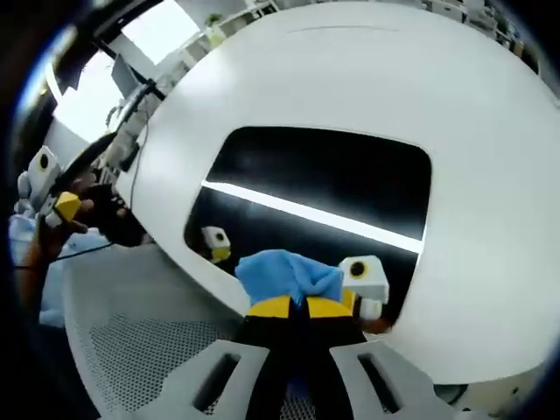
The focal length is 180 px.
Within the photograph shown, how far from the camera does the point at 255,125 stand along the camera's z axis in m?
0.211

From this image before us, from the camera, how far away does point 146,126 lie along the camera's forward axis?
47.4cm

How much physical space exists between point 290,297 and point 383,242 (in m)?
0.075

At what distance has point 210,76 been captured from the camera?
360 millimetres

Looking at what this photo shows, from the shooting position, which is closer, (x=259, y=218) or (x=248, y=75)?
(x=259, y=218)

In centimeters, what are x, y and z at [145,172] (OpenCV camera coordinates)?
(-31.9, -9.1, 31.5)

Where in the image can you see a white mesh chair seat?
(132,350)

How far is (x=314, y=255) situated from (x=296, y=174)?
0.073 metres

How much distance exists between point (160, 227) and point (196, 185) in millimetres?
91

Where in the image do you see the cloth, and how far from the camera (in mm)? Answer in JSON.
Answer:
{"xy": [284, 273], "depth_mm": 113}

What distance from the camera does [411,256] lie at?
0.357 ft

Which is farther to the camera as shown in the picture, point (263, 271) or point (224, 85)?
point (224, 85)

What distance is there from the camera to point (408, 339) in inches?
3.67

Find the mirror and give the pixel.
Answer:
[323,178]

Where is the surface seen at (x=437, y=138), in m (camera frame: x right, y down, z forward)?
(0.147, -0.074, 0.127)

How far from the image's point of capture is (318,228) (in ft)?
0.461

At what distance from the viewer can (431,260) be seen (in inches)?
4.15

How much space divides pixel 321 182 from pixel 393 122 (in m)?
0.102

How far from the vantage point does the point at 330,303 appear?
96 millimetres

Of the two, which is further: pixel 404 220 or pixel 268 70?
pixel 268 70
